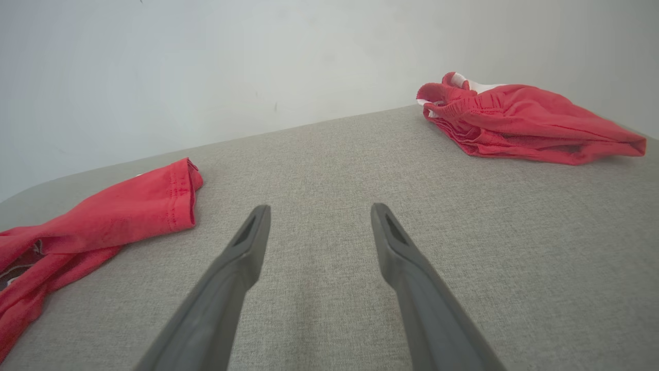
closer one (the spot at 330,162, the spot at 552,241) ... the spot at 552,241
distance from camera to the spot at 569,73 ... 51.3 centimetres
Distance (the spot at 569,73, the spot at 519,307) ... 64.6 centimetres
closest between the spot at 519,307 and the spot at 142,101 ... the spot at 519,307
